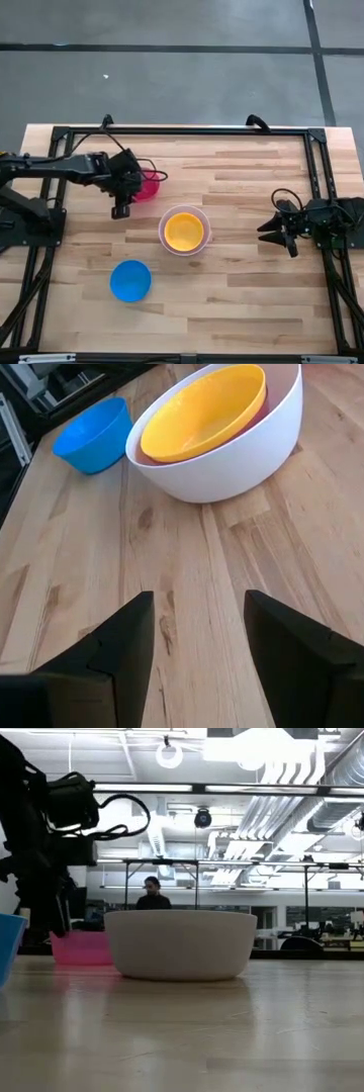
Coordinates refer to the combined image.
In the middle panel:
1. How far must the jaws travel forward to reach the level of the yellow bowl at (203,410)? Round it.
Roughly 27 centimeters.
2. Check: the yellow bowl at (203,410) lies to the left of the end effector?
no
